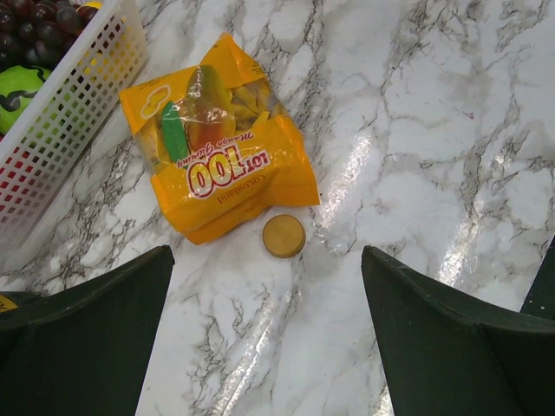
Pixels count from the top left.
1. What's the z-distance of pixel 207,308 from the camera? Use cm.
about 31.7 centimetres
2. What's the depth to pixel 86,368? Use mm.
about 86 millimetres
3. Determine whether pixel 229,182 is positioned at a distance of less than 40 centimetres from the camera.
yes
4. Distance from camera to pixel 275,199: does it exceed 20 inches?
no
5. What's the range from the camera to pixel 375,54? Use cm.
about 36.5 centimetres
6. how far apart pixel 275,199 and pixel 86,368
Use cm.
about 23.5 centimetres
